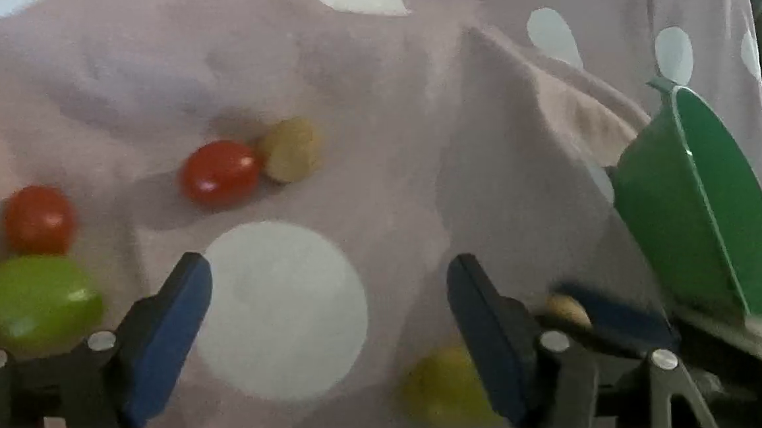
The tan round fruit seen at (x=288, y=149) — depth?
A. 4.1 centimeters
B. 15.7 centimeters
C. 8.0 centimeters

B.

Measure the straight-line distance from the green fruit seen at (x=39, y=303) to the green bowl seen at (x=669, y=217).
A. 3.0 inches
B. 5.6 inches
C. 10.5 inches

C.

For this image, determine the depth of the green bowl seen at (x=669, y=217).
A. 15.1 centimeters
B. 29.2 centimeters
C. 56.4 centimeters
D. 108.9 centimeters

A.

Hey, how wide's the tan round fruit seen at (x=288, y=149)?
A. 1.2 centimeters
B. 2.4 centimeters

B.

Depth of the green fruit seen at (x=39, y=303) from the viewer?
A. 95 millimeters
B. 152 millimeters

A.

